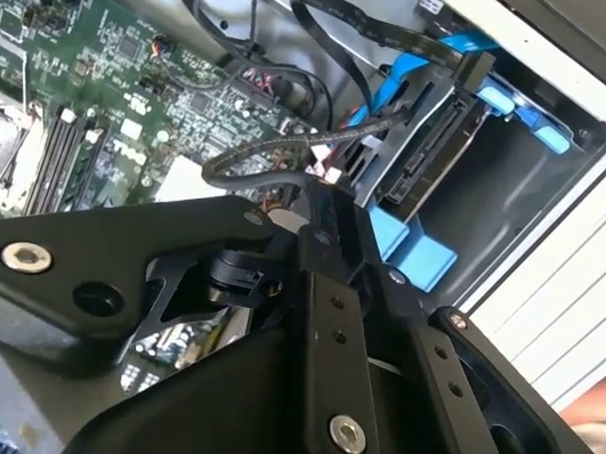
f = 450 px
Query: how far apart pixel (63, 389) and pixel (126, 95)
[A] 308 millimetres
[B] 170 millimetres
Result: A
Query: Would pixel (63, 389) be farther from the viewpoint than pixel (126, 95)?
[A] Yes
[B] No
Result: B
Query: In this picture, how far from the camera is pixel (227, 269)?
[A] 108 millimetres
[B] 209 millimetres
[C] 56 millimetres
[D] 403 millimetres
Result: A
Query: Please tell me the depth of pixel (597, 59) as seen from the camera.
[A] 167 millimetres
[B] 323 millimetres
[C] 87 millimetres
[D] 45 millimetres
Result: A
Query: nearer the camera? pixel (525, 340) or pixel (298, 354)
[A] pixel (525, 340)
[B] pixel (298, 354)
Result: B
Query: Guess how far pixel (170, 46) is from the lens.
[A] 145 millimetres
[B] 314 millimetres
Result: B
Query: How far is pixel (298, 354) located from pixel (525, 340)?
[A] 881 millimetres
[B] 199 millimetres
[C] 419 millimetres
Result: C
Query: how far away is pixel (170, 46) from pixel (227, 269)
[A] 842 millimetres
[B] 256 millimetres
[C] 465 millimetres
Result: B
